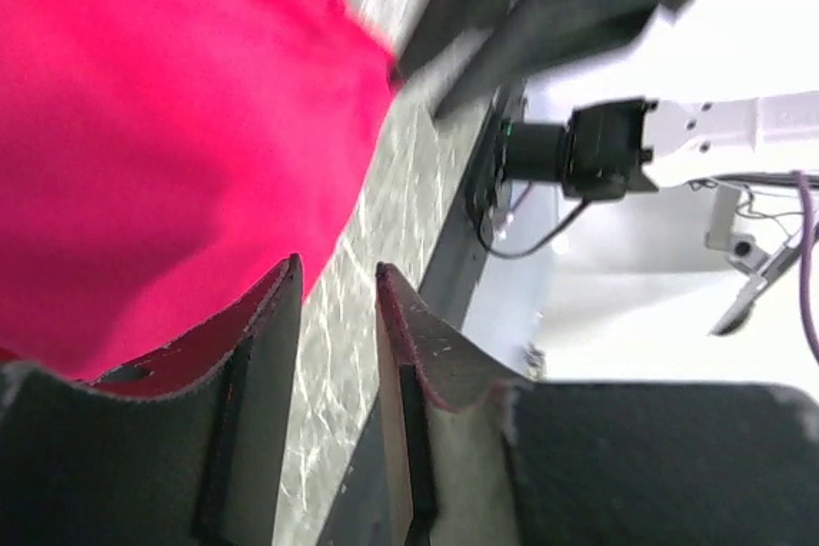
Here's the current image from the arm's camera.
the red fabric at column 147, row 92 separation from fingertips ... 84 millimeters
